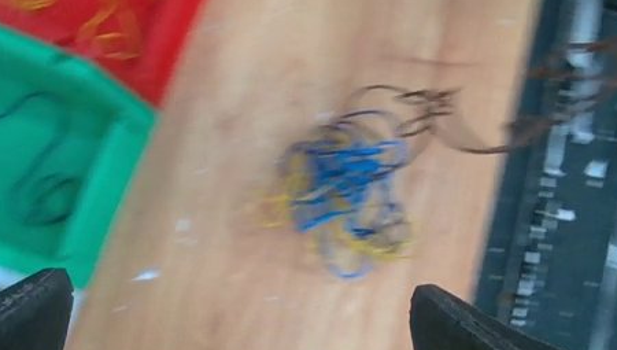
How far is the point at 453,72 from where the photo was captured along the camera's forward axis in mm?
461

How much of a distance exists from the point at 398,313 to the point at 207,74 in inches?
8.47

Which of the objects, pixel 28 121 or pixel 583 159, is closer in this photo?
pixel 28 121

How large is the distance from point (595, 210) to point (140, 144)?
13.36 inches

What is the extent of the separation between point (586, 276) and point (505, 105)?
0.462 feet

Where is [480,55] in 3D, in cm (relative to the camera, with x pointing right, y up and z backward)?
(12.7, 8.9, -46.9)

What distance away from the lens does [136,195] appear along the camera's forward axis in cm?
39.3

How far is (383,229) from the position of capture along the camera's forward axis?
1.408 ft

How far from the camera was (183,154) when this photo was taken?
1.327 ft

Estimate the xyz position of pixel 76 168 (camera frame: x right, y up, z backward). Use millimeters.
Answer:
(-155, 5, -382)

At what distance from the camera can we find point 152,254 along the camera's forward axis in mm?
389

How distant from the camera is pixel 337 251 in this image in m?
0.419

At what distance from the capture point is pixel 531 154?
18.40 inches

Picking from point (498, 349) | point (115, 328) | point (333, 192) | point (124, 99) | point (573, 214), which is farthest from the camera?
point (573, 214)

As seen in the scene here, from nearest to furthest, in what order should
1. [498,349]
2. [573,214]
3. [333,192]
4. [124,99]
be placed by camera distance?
[498,349] < [124,99] < [333,192] < [573,214]

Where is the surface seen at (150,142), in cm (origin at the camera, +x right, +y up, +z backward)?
(-10.9, 2.3, -40.0)

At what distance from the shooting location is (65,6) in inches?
15.49

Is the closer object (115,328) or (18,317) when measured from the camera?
(18,317)

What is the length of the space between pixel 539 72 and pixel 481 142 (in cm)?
7.5

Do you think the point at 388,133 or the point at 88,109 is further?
the point at 388,133

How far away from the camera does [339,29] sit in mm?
446

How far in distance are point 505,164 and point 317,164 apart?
0.144 meters

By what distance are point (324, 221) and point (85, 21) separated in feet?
0.700
